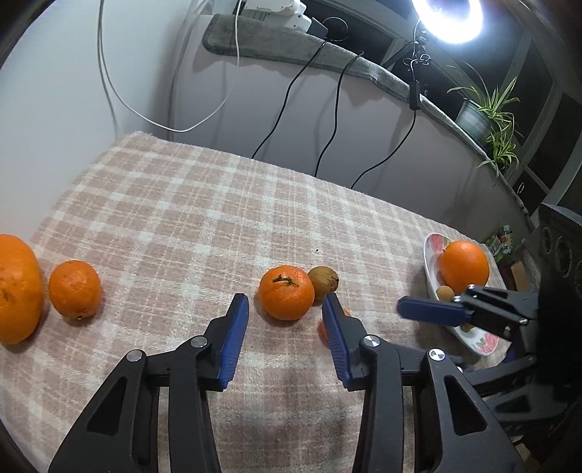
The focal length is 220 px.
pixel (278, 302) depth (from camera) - 135 mm
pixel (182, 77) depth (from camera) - 306 mm
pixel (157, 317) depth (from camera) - 117 mm
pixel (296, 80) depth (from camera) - 333 mm
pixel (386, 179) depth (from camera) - 501 mm
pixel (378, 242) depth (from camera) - 248 mm
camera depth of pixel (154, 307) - 120 mm
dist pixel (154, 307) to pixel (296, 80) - 414 mm
